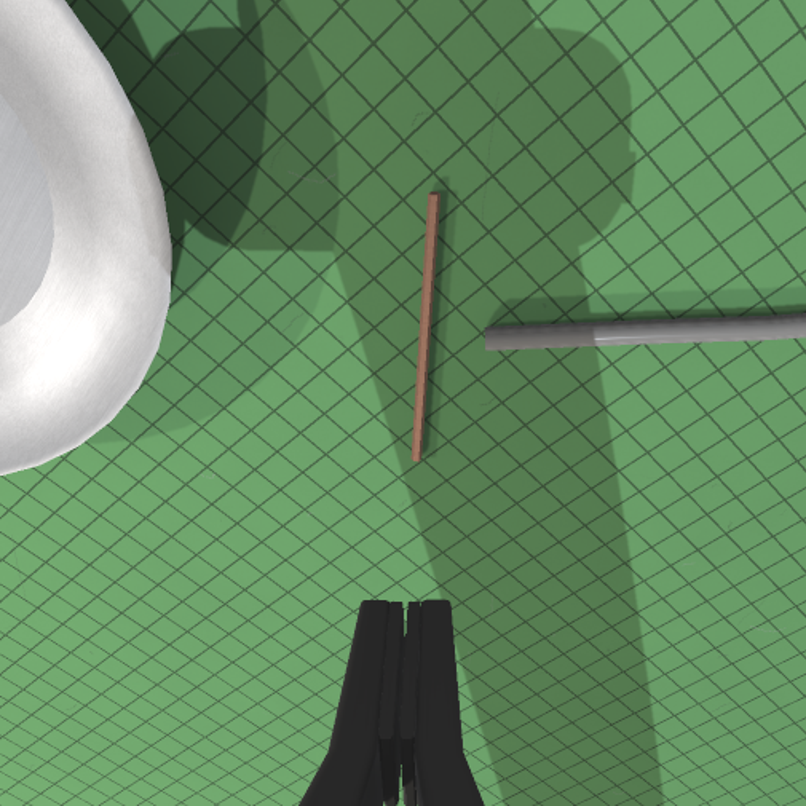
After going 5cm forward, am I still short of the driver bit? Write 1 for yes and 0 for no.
1
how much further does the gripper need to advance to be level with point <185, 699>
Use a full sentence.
Ignoring sideways offset, point <185, 699> is ahead of the fingertips along the tool axis by 9.5cm.
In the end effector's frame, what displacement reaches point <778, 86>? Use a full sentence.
The end effector reaches point <778, 86> with its fingertips after moving 8.3cm to the right, 8.1cm up and 8.9cm forward.
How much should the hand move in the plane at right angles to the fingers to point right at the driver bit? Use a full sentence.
The lateral and vertical move bringing the gripper in line with the driver bit is 0.1cm to the right and 2.0cm up.
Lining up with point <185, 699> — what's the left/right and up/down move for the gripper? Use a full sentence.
The gripper is lined up with point <185, 699> once it moves 9.1cm to the left and 14.3cm down.
